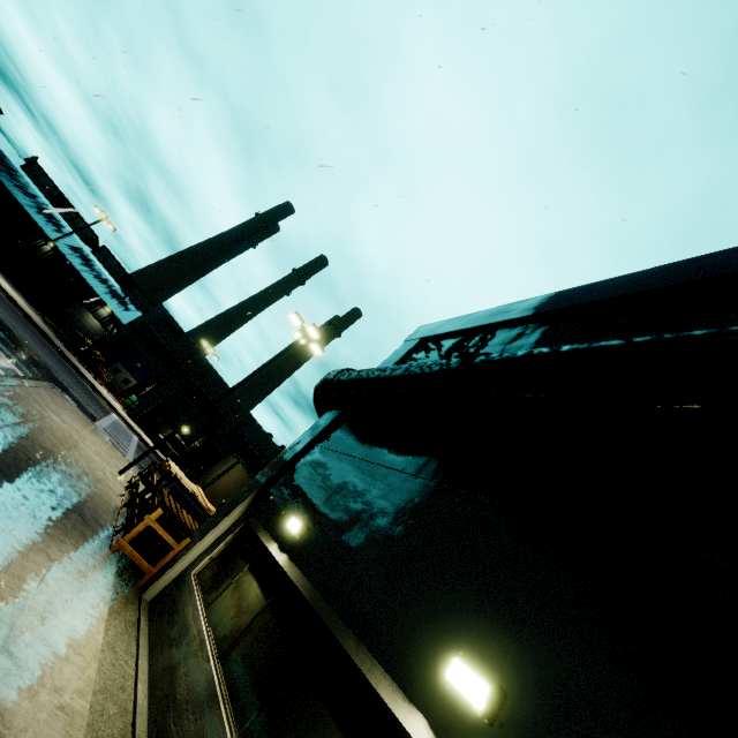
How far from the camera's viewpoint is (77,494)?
29.8 ft

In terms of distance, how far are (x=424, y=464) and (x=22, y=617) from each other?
5.77 meters

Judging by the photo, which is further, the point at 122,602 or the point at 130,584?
the point at 130,584

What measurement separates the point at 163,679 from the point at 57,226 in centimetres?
5486

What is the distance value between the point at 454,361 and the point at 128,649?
24.1 ft

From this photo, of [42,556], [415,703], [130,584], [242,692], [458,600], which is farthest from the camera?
[130,584]

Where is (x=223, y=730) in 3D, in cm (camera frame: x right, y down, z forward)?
(-172, 426, 435)

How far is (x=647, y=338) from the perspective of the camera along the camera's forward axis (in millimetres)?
3914

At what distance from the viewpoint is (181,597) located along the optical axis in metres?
7.45

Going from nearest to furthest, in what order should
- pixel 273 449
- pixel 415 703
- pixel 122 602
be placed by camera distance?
pixel 415 703 < pixel 122 602 < pixel 273 449

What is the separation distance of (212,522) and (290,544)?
3.46 meters

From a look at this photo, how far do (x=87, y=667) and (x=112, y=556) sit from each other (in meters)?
3.80

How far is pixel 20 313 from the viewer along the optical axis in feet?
90.9

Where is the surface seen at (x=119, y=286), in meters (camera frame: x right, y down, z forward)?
(-34.23, -11.30, 50.59)

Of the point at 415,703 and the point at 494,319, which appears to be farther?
the point at 494,319

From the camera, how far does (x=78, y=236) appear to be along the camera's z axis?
160 feet

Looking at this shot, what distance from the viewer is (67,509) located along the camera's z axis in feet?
26.0

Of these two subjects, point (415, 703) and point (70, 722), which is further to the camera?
point (70, 722)

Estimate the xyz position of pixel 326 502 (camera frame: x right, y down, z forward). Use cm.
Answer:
(-84, 266, 738)

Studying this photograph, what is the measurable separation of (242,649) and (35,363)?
20.0 metres

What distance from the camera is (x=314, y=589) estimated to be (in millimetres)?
5473

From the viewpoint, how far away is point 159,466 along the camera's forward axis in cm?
1466

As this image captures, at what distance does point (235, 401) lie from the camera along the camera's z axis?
4766cm
